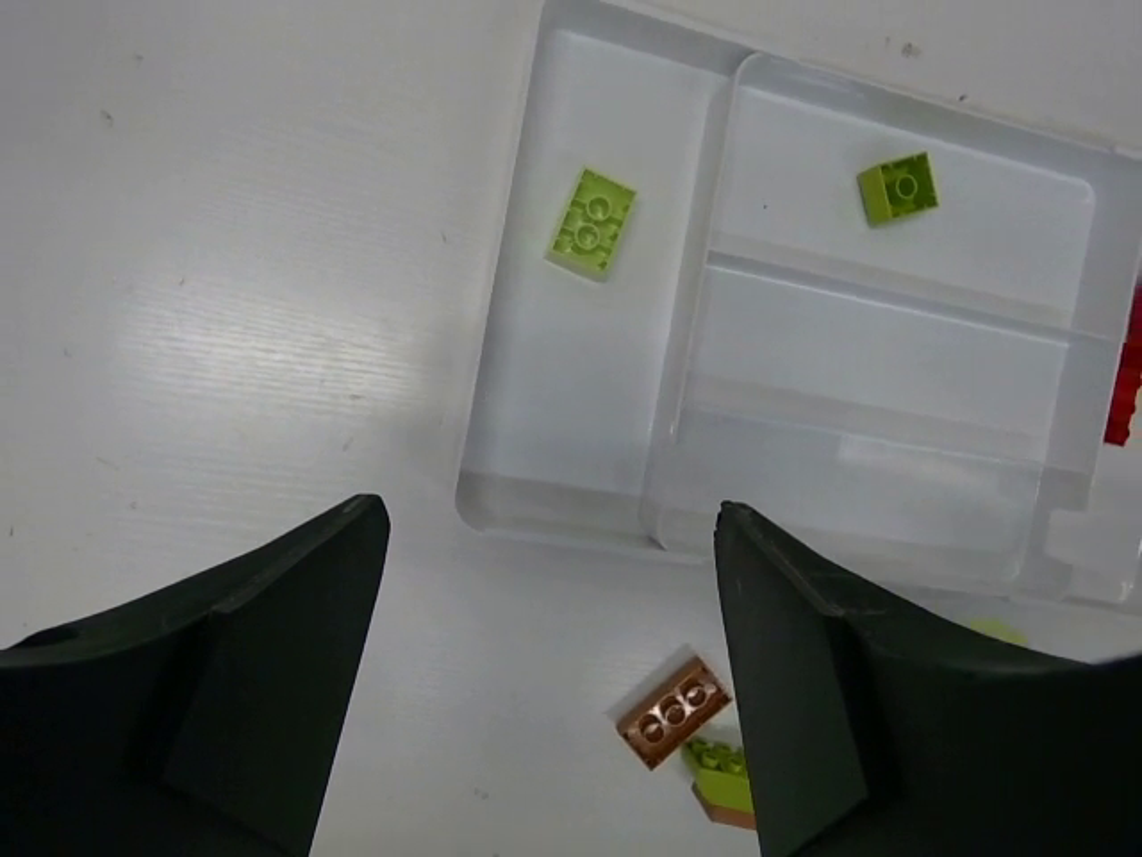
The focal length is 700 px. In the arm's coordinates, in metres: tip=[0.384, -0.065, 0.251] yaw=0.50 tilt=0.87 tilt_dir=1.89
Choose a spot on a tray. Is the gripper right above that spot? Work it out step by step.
Tray: pixel (536, 509)
Where the gripper would land: (474, 450)
Error right in the image ~ 0.034 m
Error up in the image ~ -0.033 m
Image right, in the arm's axes = (cos(yaw), sin(yaw)) = (cos(0.50), sin(0.50)) = (0.878, 0.479)
Image up, in the arm's axes = (-sin(yaw), cos(yaw)) = (-0.479, 0.878)
Move = error right * image right + error up * image up = 0.034 * (0.878, 0.479) + (-0.033) * (-0.479, 0.878) = (0.046, -0.013) m
Target = tip + move = (0.384, -0.065) + (0.046, -0.013) = (0.430, -0.078) m
Distance to move = sqrt(0.046**2 + (-0.013)**2) = 0.048 m
Lined up (within 0.02 m)? 0.048 >= 0.02, so no
